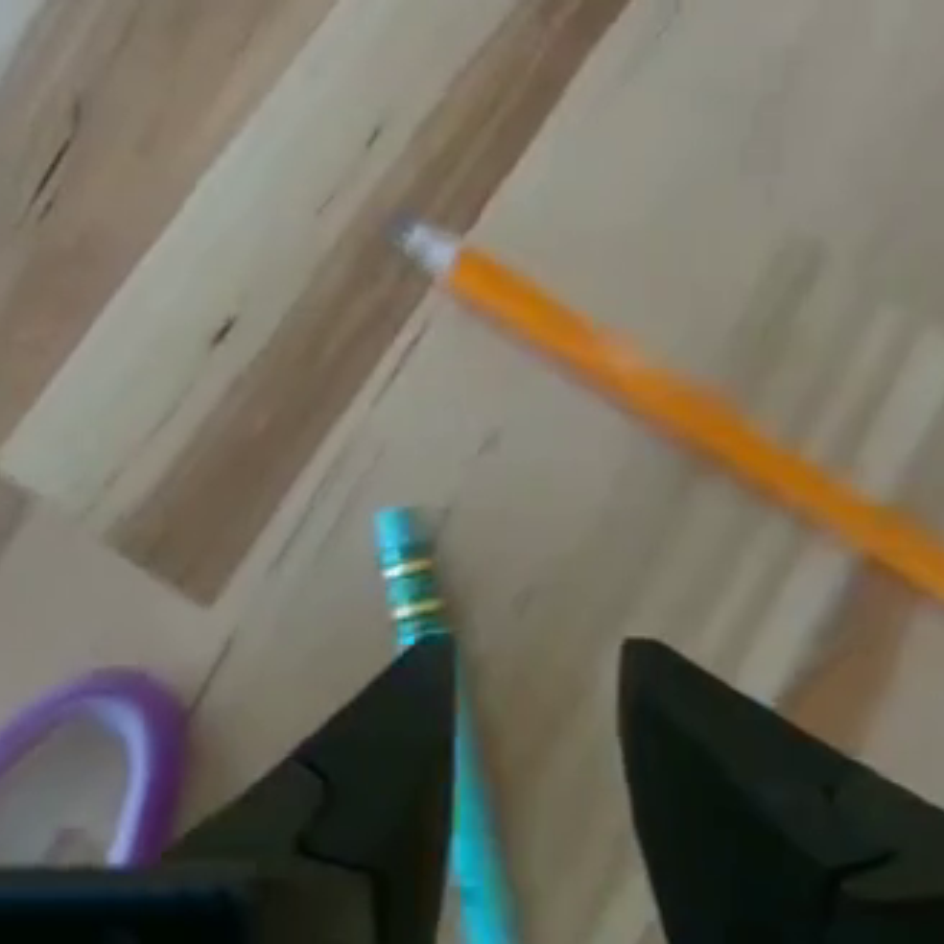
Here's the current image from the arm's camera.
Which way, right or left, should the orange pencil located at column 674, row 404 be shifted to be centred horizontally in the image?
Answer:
Left.
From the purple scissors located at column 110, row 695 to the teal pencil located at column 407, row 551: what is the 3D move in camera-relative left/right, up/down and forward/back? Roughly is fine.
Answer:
2 inches right, then 1 inch up, then 0 inches forward.
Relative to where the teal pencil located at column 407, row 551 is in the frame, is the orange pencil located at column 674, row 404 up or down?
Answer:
Up.
